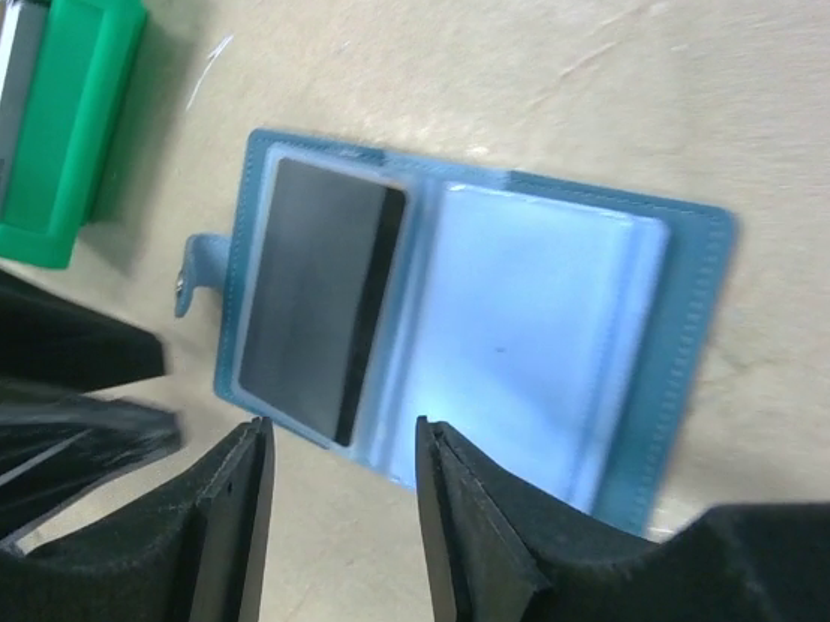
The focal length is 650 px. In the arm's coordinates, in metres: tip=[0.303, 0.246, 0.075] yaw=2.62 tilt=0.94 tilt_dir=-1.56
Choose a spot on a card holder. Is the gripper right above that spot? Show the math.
Card holder: pixel (459, 293)
Going straight down, the gripper lands at: (446, 377)
Offset right in the image ~ 0.004 m
Offset up in the image ~ 0.024 m
Image right, in the arm's axes = (cos(yaw), sin(yaw)) = (cos(2.62), sin(2.62)) = (-0.867, 0.498)
Image up, in the arm's axes = (-sin(yaw), cos(yaw)) = (-0.498, -0.867)
Move = offset right * image right + offset up * image up = 0.004 * (-0.867, 0.498) + 0.024 * (-0.498, -0.867) = (-0.015, -0.019) m
Goal = tip + move = (0.303, 0.246) + (-0.015, -0.019) = (0.288, 0.227) m
Length of the move = sqrt((-0.015)**2 + (-0.019)**2) = 0.024 m
Lined up (within 0.02 m)? 0.024 >= 0.02, so no
